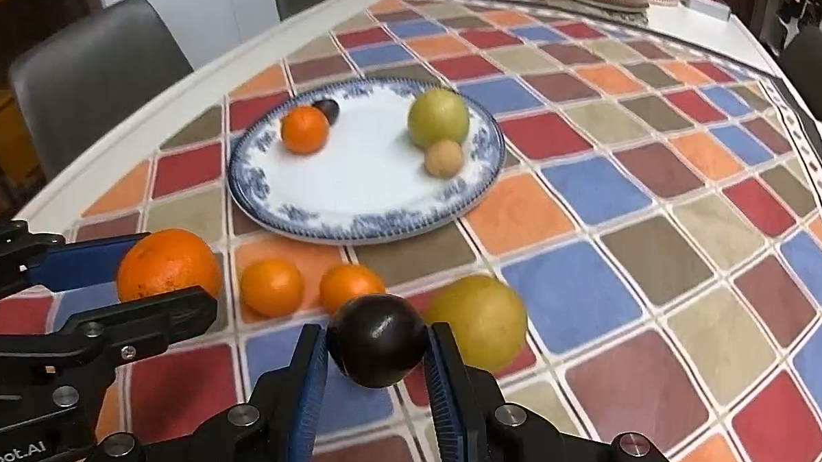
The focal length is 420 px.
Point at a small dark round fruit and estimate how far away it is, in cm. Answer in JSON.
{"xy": [374, 336], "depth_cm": 10.6}
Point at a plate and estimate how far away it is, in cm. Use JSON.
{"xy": [367, 188], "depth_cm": 30.9}
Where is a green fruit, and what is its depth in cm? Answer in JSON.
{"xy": [435, 116], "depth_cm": 30.8}
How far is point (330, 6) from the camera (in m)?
0.69
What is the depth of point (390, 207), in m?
0.29
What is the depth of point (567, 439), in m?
0.07
